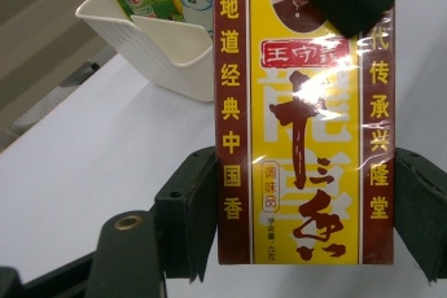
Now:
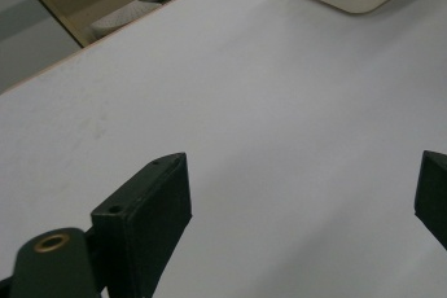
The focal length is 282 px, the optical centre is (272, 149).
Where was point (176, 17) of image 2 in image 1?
[46, 139]
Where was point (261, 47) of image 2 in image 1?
[125, 163]
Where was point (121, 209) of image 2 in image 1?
on the gripper
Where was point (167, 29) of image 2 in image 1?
[35, 156]
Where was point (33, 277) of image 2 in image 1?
on the gripper
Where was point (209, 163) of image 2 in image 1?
out of view
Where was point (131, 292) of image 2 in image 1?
on the gripper
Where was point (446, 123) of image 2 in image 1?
hidden
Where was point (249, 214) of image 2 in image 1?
out of view
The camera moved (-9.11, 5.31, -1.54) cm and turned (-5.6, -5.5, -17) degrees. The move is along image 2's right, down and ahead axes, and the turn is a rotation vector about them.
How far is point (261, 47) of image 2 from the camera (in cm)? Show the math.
In image 1: (125, 163)
Lens distortion: small
Corrected for the turn = (125, 163) rotated by (5.6, 5.5, 17) degrees = (163, 98)
Shift in x = 163 - 261 = -98 px
Pixels from centre = 163 - 272 = -109 px
Depth = (focal length * move right - pixels from centre * move ahead) / shift = (282 * (-9.11) - (-109) * (-1.54)) / (-98) = (-2569.02 - 167.86) / (-98) = -2736.88 / (-98) = 27.9 cm
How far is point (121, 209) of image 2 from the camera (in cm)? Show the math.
In image 1: it moves with the camera, so can't triangulate
Depth by eye ~ 6.5 cm
